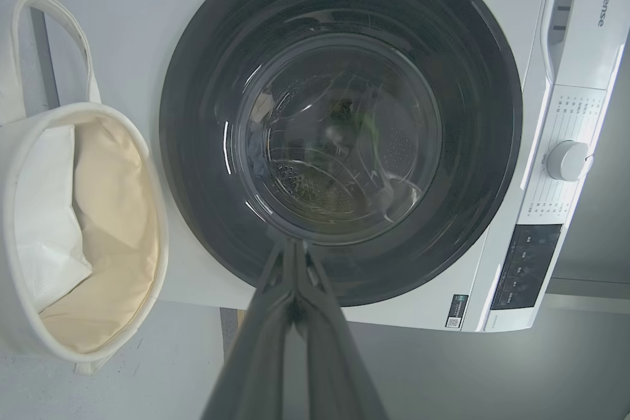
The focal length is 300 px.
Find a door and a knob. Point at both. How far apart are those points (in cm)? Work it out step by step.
Door: at (188, 153), depth ≈ 42.2 cm
Knob: at (566, 160), depth ≈ 42.0 cm
Gap across the image ≈ 54.7 cm
Depth gap = 42.2 − 42.0 = 0.2 cm
Distance = √(gap across the image² + depth gap²) = √(54.7² + 0.2²) = 54.7 cm
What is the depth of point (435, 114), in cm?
40.6
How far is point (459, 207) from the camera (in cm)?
41.8
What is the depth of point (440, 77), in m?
0.384
